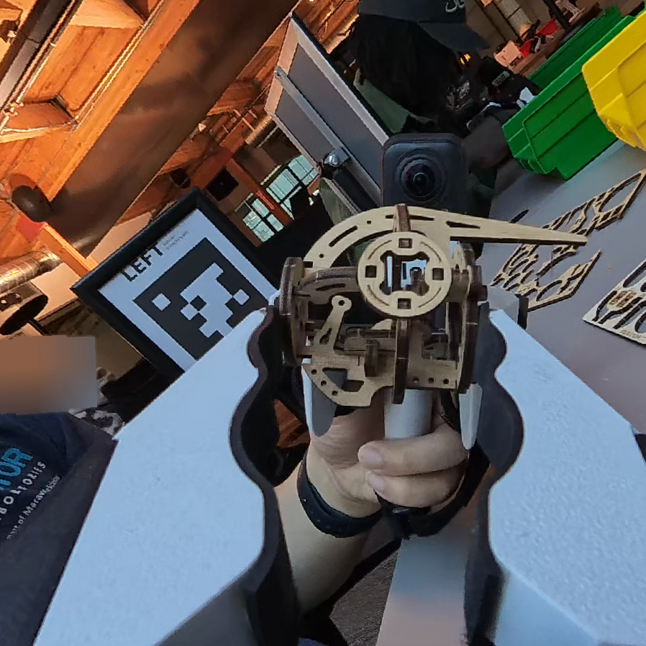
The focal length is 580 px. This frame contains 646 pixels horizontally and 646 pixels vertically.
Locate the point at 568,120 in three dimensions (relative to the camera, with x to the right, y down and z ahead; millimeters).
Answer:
(324, -267, 749)

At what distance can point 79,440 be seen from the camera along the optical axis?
0.427m

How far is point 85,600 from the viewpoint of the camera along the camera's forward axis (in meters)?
0.069

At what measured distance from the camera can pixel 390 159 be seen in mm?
298

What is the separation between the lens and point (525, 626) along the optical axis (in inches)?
2.54

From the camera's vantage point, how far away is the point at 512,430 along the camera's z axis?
91mm

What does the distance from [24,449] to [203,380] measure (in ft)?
1.101

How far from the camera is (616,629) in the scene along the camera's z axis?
59mm

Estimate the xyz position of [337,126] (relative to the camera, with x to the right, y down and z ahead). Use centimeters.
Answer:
(2.3, -28.2, 85.5)

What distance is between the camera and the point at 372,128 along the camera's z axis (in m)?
0.790

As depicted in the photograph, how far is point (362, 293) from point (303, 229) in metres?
1.422

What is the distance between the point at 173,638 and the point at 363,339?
8.7cm

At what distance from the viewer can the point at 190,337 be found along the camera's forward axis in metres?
0.907

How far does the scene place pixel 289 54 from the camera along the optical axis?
2.709 feet

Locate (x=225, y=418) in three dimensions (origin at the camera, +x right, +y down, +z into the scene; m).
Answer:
(-0.016, 0.016, 0.097)
